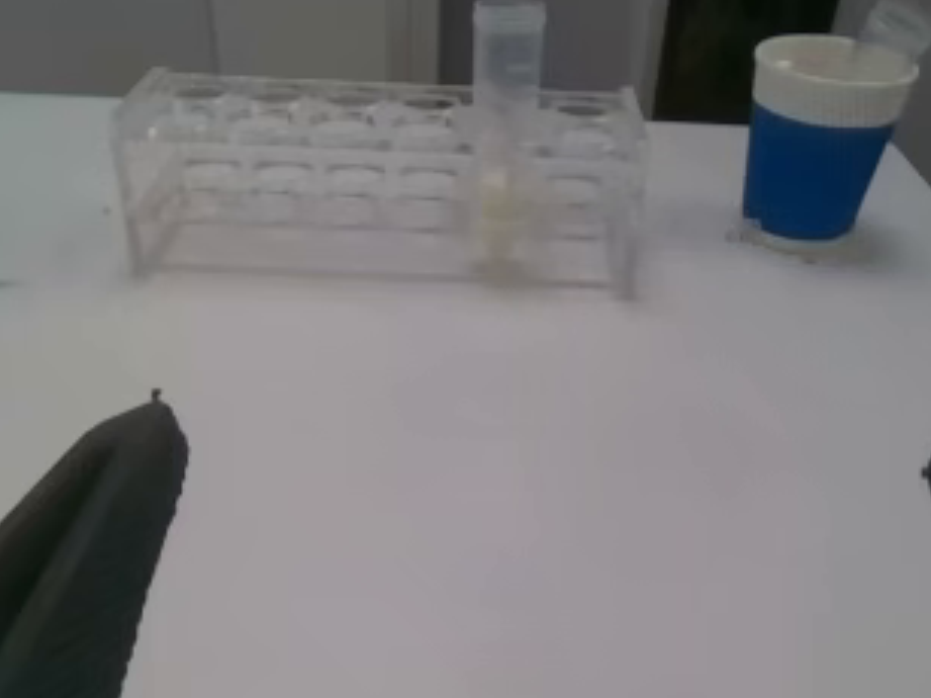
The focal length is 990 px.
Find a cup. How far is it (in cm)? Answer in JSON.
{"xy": [829, 83], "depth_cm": 45.0}
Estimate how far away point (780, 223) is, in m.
0.505
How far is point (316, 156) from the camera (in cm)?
43.9
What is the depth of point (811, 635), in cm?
30.3
